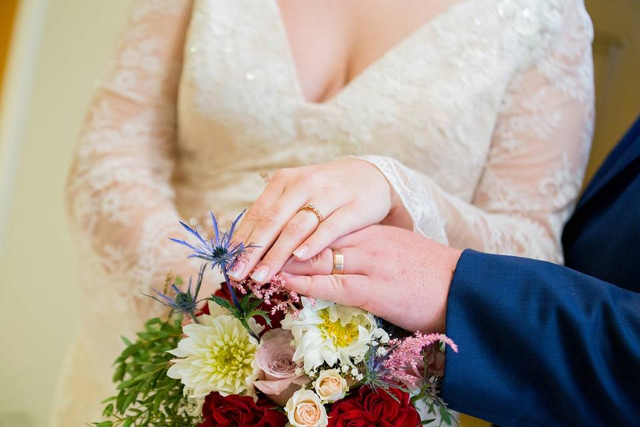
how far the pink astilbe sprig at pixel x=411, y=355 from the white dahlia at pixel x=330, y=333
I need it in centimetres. approximately 7.3 cm
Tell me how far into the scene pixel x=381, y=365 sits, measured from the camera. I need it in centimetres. approximately 78.3 cm
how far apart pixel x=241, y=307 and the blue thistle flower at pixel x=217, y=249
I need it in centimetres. approximately 6.2 cm
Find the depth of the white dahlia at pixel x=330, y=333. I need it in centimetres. approximately 78.7 cm
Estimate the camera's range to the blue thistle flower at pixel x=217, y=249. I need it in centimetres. approximately 77.0 cm
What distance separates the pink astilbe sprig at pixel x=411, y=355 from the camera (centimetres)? approximately 77.7 cm
